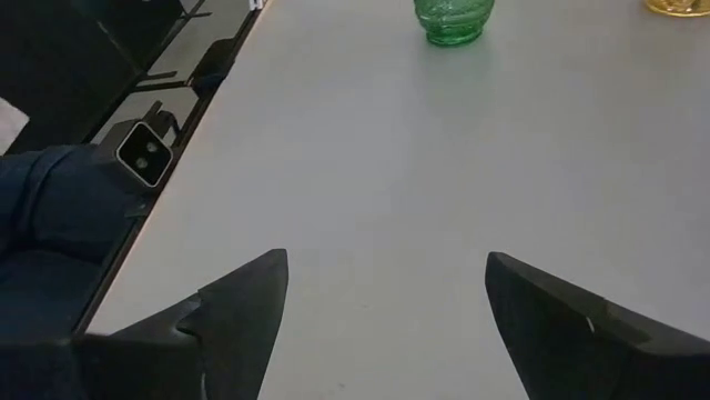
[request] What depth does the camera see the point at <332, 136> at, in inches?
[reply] 12.1 in
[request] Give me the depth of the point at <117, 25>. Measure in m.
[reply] 2.175 m
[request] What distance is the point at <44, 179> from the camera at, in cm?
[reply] 53.6 cm
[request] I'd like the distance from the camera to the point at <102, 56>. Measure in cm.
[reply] 207.0 cm
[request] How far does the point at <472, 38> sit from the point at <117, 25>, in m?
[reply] 2.593 m
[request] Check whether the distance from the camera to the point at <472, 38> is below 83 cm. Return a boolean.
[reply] true
